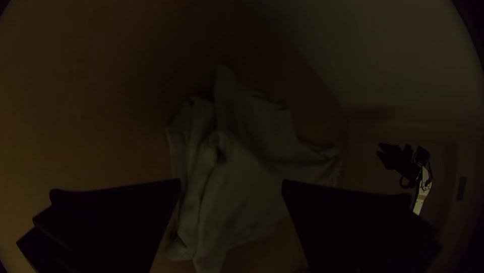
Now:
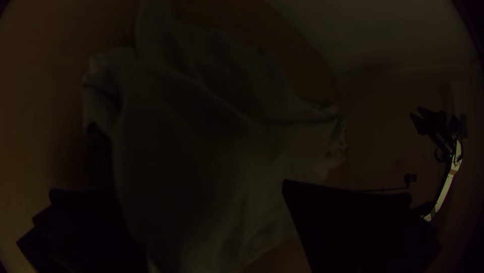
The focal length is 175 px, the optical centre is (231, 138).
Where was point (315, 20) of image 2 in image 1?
[339, 75]
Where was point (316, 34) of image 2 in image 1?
[337, 85]
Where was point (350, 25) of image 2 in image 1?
[368, 83]
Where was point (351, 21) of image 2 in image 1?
[370, 80]
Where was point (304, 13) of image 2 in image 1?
[330, 68]
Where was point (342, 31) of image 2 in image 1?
[360, 86]
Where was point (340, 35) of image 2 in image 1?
[358, 89]
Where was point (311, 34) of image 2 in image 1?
[333, 84]
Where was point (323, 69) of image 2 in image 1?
[336, 116]
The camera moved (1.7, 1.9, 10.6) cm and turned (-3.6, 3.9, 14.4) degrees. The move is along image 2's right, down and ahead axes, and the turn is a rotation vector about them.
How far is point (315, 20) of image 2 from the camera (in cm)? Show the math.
Match in image 1: (339, 75)
Lens distortion: too large to triangulate
Depth by eye ~ 37.5 cm
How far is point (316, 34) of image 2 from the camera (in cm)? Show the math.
Match in image 1: (337, 85)
Lens distortion: too large to triangulate
Depth by eye ~ 44.8 cm
